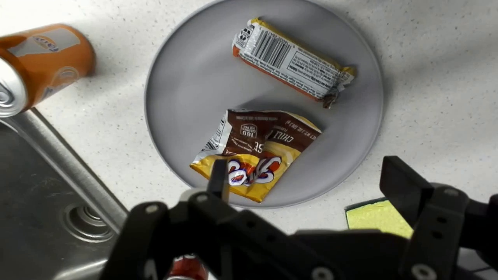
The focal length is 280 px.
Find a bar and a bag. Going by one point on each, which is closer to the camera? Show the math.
Bar: pixel (291, 62), depth ~ 27.5 cm
Bag: pixel (255, 150), depth ~ 30.7 cm
Compare the depths: 27.5 < 30.7
Closer: bar
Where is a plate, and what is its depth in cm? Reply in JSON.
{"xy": [182, 89], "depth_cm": 31.7}
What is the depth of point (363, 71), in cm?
30.1
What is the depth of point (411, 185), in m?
0.128
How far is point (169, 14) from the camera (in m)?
0.283
